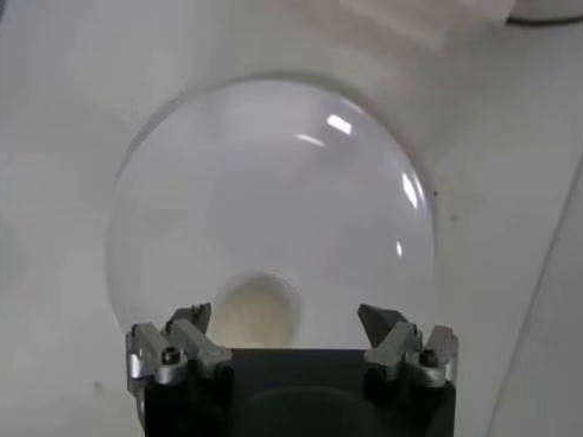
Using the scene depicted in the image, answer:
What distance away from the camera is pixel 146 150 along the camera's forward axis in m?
0.339

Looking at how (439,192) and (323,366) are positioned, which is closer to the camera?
(323,366)

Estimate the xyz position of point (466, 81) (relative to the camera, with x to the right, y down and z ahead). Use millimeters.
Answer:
(179, -141, 417)

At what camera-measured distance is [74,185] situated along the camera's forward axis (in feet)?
1.149

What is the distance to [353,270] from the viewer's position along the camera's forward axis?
0.398 meters

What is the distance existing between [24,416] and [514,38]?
2.015ft

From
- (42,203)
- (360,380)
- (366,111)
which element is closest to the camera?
(360,380)

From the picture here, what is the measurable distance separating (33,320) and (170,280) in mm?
130

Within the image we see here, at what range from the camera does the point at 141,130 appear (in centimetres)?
36.0

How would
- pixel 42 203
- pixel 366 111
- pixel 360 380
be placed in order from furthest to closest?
pixel 366 111 > pixel 42 203 > pixel 360 380

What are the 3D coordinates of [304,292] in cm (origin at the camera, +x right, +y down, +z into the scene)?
(1.2, 7.3, 39.0)

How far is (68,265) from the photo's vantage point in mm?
351

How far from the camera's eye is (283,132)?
1.224ft

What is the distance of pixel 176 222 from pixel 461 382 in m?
0.343

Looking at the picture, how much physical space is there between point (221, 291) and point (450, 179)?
26.0 centimetres

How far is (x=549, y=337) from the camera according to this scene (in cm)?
44.5

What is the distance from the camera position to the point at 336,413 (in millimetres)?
128

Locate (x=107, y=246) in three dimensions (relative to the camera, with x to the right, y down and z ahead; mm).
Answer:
(-168, 26, 349)

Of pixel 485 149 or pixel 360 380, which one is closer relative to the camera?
pixel 360 380

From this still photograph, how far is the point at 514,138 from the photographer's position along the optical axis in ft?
1.408

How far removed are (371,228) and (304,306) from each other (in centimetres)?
10.2

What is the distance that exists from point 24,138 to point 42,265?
11.7cm

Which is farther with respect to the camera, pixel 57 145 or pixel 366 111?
pixel 366 111
